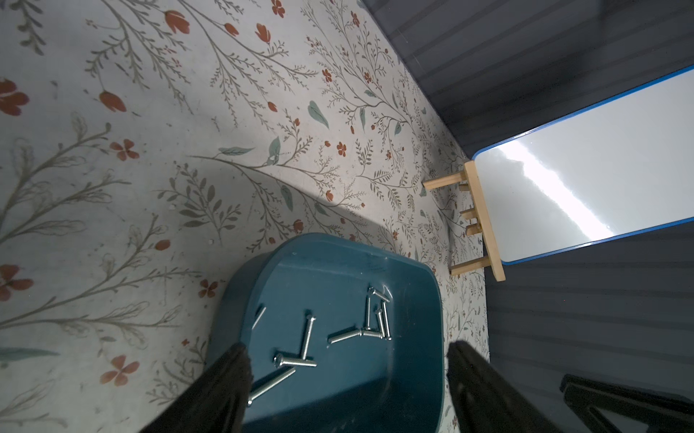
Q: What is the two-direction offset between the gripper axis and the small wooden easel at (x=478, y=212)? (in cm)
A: right: 21.9 and down: 8.8
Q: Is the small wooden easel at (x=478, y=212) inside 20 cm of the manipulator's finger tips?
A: no
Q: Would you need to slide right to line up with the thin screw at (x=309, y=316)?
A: no
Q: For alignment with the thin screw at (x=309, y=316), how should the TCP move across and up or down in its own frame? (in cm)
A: left: 3.1 and down: 8.1
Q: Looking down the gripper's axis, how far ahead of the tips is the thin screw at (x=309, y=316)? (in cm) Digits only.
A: 9.0
